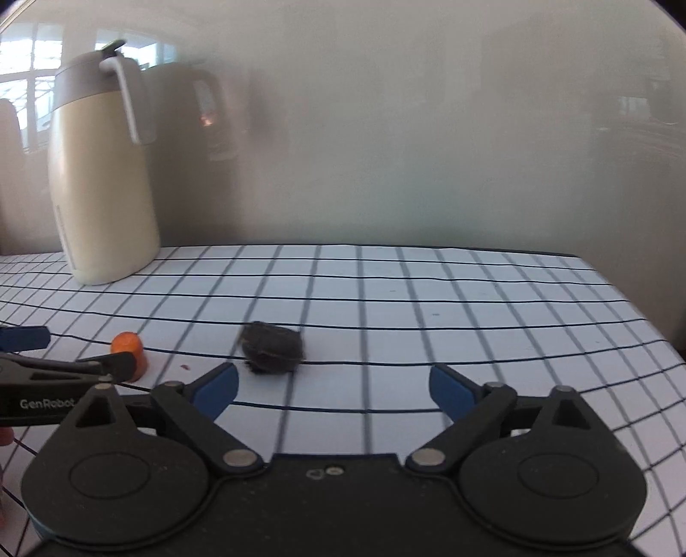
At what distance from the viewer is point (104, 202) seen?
0.877ft

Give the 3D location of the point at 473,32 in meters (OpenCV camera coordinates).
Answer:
(0.168, -0.322, 0.273)

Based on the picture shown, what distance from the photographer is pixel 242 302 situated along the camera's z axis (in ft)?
0.90

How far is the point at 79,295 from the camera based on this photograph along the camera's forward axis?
28.4cm

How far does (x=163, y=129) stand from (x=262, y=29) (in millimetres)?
186

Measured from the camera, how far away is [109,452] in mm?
48

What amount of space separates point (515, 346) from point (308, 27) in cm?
40.4

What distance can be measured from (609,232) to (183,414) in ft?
1.97

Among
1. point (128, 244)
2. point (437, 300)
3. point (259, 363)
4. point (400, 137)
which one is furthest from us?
point (400, 137)

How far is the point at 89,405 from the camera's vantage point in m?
0.07

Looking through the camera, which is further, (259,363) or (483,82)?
(483,82)

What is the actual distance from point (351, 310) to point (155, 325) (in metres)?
0.17

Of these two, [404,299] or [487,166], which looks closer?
[404,299]

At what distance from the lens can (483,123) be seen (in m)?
0.33

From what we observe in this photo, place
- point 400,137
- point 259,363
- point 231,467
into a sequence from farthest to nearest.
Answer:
point 400,137 > point 259,363 > point 231,467

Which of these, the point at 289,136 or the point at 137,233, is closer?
the point at 137,233

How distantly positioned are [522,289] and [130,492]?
34.2 cm

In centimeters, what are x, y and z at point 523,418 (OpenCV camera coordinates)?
(5.3, 3.6, 7.6)

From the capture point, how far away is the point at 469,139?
1.136ft

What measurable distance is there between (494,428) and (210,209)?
1.390 feet

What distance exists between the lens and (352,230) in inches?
16.26

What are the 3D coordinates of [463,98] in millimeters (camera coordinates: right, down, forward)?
(155, -238, 320)

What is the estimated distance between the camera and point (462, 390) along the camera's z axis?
0.340ft
